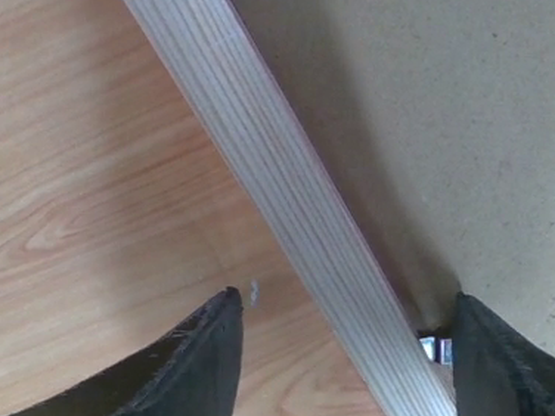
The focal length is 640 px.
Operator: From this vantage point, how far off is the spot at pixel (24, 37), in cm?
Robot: I'd say 12.9 centimetres.
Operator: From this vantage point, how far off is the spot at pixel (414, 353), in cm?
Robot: I'd say 15.8 centimetres.
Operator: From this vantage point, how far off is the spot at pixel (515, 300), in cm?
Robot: I'd say 15.6 centimetres.
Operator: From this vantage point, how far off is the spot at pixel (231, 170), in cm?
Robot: I'd say 14.1 centimetres.
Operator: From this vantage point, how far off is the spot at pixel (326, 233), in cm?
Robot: I'd say 14.3 centimetres.
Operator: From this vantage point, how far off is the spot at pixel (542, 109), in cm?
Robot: I'd say 13.7 centimetres.
